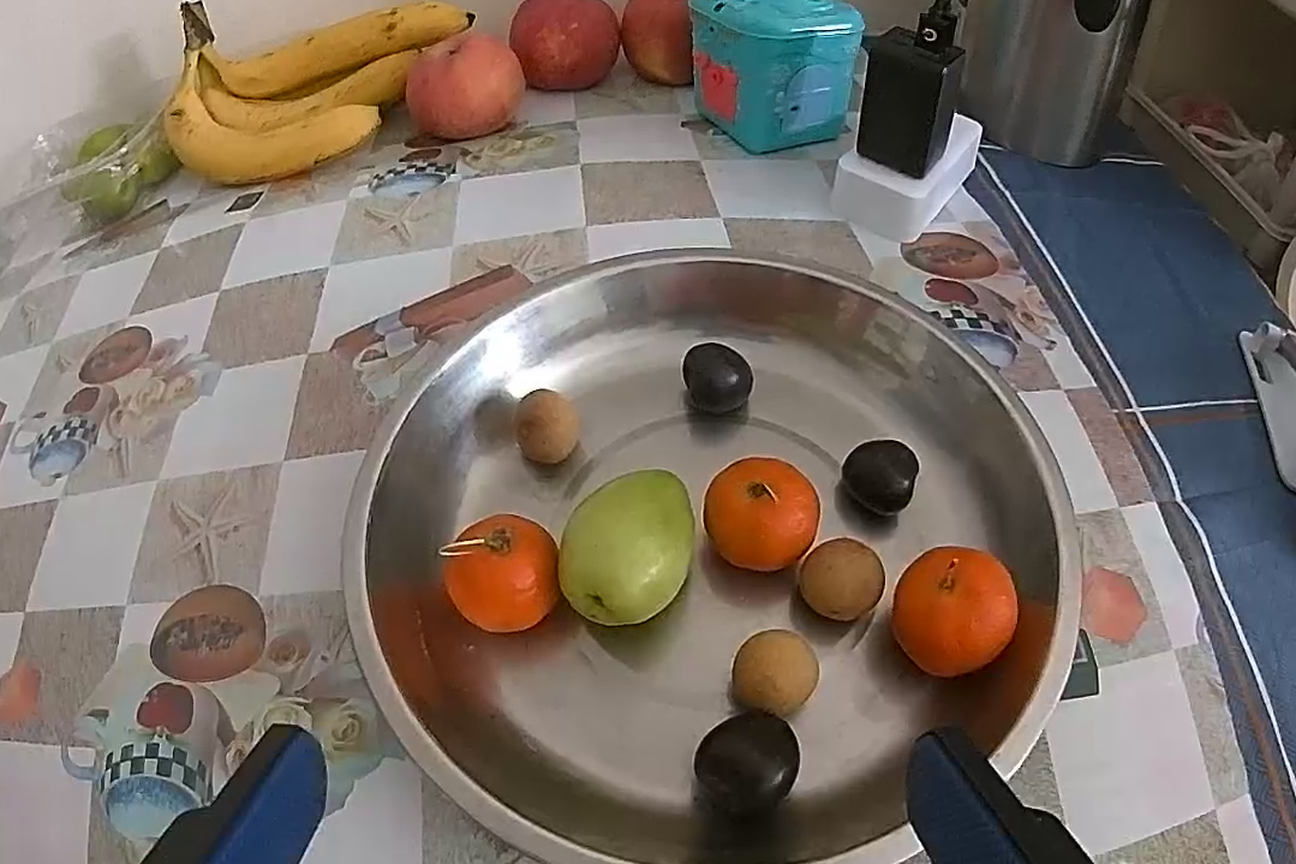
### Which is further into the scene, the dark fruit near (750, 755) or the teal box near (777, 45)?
The teal box.

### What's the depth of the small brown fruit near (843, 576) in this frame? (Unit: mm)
~217 mm.

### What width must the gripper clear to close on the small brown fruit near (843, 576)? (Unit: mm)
~26 mm.

